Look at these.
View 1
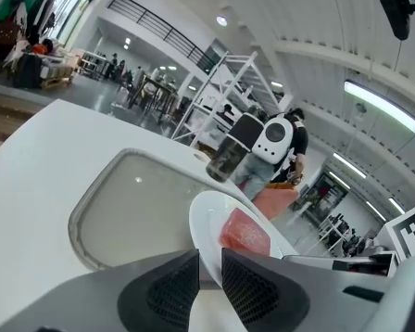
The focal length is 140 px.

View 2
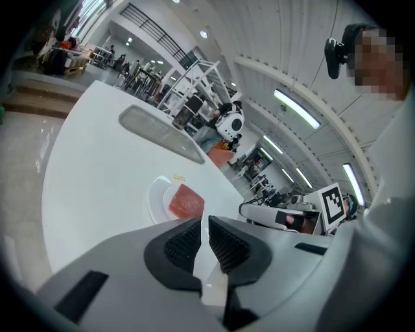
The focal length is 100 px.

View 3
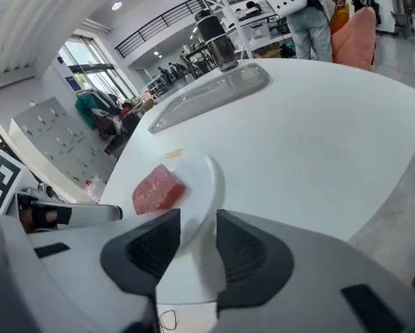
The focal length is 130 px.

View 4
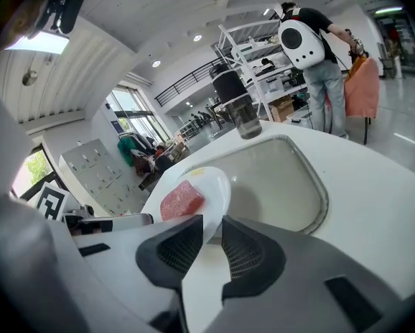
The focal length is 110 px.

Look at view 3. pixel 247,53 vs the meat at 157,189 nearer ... The meat at 157,189
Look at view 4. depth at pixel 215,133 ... 2.9 metres
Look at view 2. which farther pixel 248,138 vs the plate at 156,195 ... Pixel 248,138
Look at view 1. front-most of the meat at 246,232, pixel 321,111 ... The meat at 246,232
